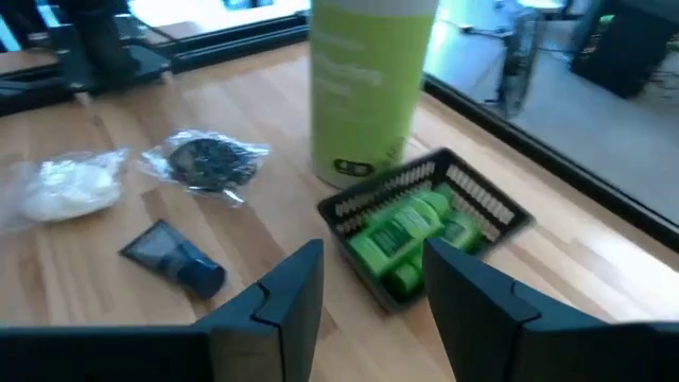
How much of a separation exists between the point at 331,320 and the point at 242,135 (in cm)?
25.7

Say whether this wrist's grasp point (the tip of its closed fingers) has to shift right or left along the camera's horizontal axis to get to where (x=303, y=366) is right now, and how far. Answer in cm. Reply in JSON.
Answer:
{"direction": "left", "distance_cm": 2.0}

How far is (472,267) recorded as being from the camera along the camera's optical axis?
8.1 cm

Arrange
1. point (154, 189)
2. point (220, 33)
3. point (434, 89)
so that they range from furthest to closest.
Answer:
point (220, 33) → point (434, 89) → point (154, 189)

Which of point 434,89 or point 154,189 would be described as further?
point 434,89

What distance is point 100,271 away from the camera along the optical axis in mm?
288

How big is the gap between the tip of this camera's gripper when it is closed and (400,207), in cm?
19.8

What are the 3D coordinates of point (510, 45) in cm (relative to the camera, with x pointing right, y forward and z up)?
(80.4, 166.5, 71.1)

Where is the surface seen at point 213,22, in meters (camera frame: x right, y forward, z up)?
(-0.240, 0.616, 0.303)

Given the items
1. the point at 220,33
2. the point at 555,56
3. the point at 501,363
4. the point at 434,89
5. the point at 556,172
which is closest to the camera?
the point at 501,363

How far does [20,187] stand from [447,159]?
0.42 meters

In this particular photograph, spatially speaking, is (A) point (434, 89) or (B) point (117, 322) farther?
(A) point (434, 89)

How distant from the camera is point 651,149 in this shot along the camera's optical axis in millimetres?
1892

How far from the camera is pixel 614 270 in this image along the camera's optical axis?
1.065ft

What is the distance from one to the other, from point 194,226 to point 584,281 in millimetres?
367

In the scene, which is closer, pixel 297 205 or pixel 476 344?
pixel 476 344

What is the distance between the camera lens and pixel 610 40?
222.3 cm

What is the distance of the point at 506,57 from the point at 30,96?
1.80 m

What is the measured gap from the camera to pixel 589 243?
345mm

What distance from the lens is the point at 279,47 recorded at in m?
0.59

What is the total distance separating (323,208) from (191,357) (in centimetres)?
24.9

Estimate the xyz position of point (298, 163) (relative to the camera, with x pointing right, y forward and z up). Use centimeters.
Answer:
(-5.5, 39.5, 3.1)

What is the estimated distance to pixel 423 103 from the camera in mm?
503

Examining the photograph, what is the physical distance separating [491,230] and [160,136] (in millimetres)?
386

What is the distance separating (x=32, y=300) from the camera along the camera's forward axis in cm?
26.7

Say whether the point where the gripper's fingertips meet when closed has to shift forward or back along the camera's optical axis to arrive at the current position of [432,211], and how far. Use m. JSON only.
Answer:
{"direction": "forward", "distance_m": 0.188}

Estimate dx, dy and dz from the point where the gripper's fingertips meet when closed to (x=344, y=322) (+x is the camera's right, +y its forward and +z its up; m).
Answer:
(-0.012, 0.165, -0.086)
